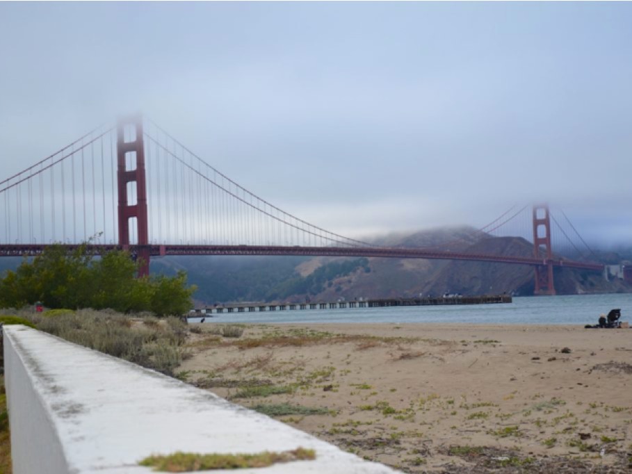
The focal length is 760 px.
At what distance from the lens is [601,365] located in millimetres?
12048

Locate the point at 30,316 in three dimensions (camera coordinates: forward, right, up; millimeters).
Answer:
(20401, -7681, -2146)

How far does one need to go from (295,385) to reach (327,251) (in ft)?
199

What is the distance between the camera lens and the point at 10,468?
8122 millimetres

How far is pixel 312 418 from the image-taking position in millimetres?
9273

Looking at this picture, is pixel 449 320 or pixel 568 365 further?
pixel 449 320

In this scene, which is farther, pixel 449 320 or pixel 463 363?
pixel 449 320

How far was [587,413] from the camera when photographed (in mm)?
8878

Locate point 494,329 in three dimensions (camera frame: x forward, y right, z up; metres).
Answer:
(32.46, 7.67, -3.98)

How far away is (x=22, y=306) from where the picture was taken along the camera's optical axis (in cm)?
2825

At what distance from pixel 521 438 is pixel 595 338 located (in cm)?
1517

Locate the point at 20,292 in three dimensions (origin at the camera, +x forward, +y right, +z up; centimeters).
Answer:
(2988, -1166, -221)

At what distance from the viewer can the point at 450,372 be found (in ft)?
40.6

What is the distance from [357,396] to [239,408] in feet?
26.2

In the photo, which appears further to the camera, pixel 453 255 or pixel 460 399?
pixel 453 255

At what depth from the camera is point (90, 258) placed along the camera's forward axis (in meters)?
33.7

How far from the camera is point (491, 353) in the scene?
14284mm

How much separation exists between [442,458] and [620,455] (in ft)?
5.43

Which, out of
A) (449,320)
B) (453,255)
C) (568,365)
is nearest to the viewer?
(568,365)

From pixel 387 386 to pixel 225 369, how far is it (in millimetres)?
4063

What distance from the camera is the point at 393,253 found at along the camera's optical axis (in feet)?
250

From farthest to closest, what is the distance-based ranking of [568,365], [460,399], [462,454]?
[568,365] > [460,399] > [462,454]

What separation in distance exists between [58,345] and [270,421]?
605cm
